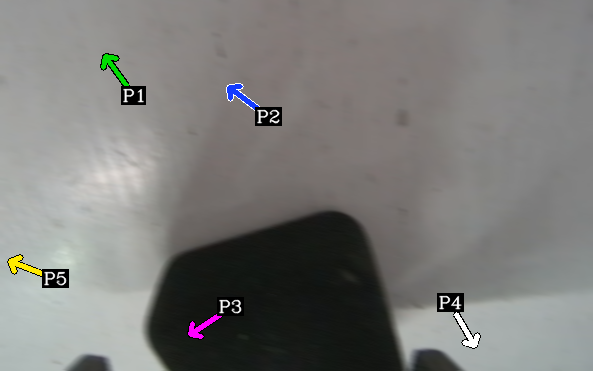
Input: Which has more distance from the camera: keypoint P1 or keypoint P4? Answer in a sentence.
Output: In terms of distance to the camera, between keypoint P4 and keypoint P1 the larger belongs to keypoint P4.
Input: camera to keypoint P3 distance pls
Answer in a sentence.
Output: The distance from the camera to keypoint P3 is 8.2 cm.
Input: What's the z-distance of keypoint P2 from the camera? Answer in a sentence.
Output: The distance from the camera to keypoint P2 comes out to 7.8 cm.
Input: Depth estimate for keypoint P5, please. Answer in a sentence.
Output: The range from the camera to keypoint P5 is 9.8 cm.
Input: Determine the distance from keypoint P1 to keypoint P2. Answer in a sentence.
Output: From keypoint P1 to keypoint P2 it is 2.8 cm.
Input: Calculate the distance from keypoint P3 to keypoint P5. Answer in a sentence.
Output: distance from keypoint P3 to keypoint P5 is roughly 6.4 cm
